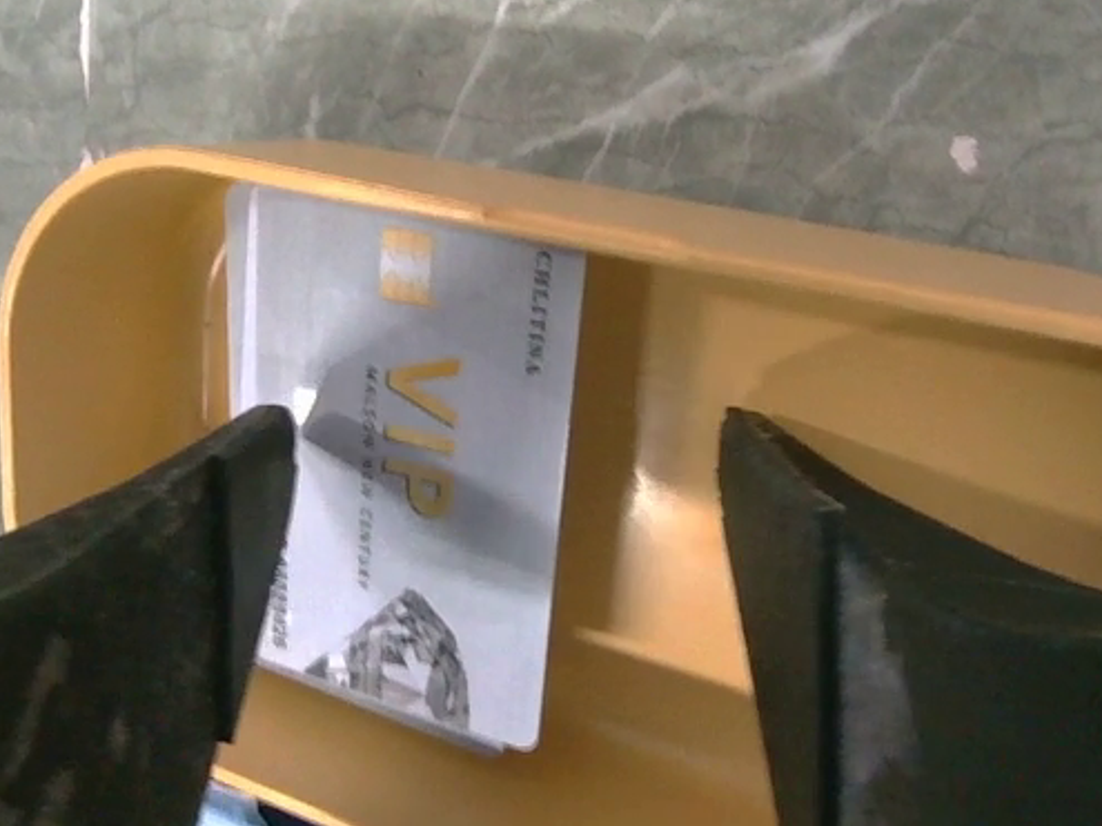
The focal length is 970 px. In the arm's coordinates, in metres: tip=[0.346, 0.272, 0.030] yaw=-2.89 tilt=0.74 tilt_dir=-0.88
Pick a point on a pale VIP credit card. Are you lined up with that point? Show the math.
Pale VIP credit card: pixel (404, 317)
Spot straight below the gripper: (505, 435)
Offset right in the image ≈ -0.014 m
Offset up in the image ≈ 0.019 m
Image right, in the arm's axes = (cos(yaw), sin(yaw)) = (cos(-2.89), sin(-2.89)) = (-0.969, -0.249)
Image up, in the arm's axes = (-sin(yaw), cos(yaw)) = (0.249, -0.969)
Move = offset right · image right + offset up · image up = -0.014 · (-0.969, -0.249) + 0.019 · (0.249, -0.969) = (0.018, -0.015) m
Target = tip + move = (0.346, 0.272) + (0.018, -0.015) = (0.364, 0.257) m
Distance to move = √(0.018² + (-0.015)²) = 0.023 m
Lined up (within 0.02 m)? 0.023 ≥ 0.02, so no
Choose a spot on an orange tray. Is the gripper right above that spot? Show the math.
Orange tray: pixel (1014, 395)
Spot straight below the gripper: (505, 435)
Offset right in the image ≈ 0.071 m
Offset up in the image ≈ 0.009 m
Image right, in the arm's axes = (cos(yaw), sin(yaw)) = (cos(-2.89), sin(-2.89)) = (-0.969, -0.249)
Image up, in the arm's axes = (-sin(yaw), cos(yaw)) = (0.249, -0.969)
Move = offset right · image right + offset up · image up = 0.071 · (-0.969, -0.249) + 0.009 · (0.249, -0.969) = (-0.067, -0.026) m
Target = tip + move = (0.346, 0.272) + (-0.067, -0.026) = (0.279, 0.246) m
Distance to move = √((-0.067)² + (-0.026)²) = 0.072 m
Lined up (within 0.02 m)? 0.072 ≥ 0.02, so no
